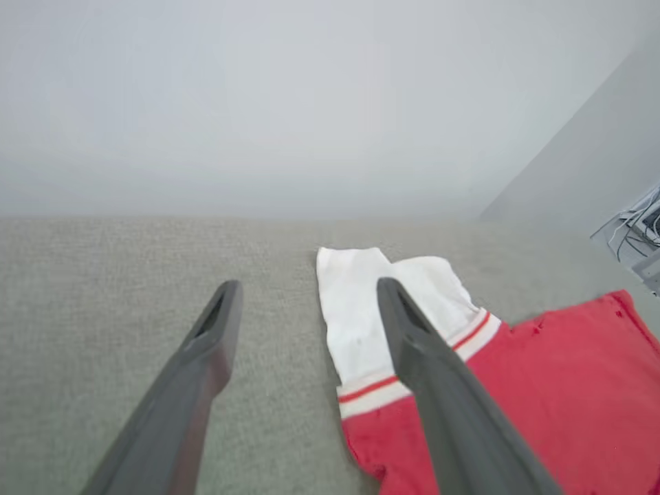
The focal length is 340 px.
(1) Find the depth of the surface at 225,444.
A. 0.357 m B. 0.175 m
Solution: B. 0.175 m
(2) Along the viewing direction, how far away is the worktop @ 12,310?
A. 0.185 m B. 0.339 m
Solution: A. 0.185 m
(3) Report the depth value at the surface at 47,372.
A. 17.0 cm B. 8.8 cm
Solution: A. 17.0 cm
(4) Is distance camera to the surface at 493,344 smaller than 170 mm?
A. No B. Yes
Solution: A. No
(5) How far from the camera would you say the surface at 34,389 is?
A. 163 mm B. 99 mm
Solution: A. 163 mm
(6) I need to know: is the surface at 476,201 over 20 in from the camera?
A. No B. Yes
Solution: B. Yes
